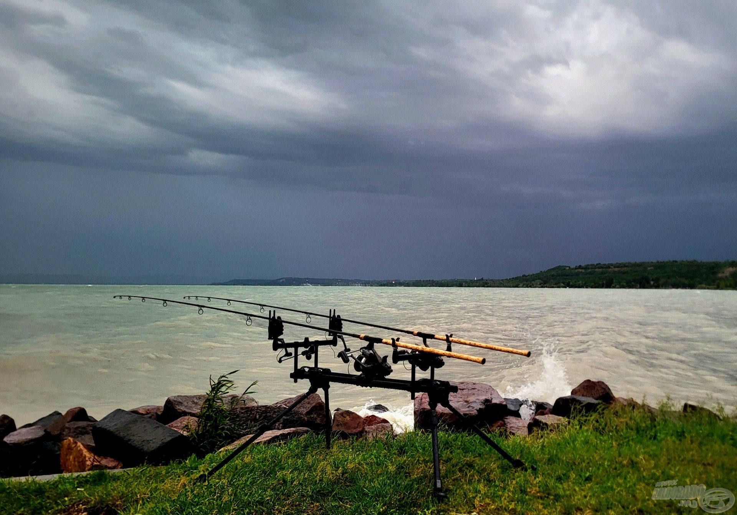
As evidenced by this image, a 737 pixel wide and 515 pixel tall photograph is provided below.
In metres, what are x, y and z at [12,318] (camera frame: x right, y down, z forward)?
(-27.68, 4.73, 37.72)

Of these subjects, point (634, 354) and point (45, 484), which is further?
point (634, 354)

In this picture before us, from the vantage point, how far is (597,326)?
3297 cm

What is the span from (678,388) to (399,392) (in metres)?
8.87

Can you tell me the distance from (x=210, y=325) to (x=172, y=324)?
301 centimetres

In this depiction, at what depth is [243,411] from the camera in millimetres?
8789

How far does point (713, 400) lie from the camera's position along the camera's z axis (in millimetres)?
13406

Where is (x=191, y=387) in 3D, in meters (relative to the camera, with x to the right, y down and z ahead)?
(-6.22, 4.56, 17.06)

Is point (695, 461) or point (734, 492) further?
point (695, 461)

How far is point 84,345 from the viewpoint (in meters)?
25.4

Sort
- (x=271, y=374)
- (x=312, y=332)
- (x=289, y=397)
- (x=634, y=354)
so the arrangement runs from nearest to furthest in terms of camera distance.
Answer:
1. (x=289, y=397)
2. (x=271, y=374)
3. (x=634, y=354)
4. (x=312, y=332)

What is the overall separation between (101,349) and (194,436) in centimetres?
1993

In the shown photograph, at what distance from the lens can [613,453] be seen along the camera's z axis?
5.59m

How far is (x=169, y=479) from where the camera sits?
17.8 ft

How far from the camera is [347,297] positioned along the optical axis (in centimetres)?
7012

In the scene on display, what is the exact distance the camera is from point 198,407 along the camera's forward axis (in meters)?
10.1

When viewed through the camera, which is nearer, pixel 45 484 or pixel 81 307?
pixel 45 484

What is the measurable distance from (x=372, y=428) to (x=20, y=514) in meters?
5.49

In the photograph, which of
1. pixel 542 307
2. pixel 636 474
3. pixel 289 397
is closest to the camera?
pixel 636 474

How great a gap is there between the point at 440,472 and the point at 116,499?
3297 millimetres

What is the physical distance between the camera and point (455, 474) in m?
5.29

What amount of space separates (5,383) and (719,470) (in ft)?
72.4

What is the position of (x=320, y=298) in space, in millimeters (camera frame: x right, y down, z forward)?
(-6602, 5603, 66500)
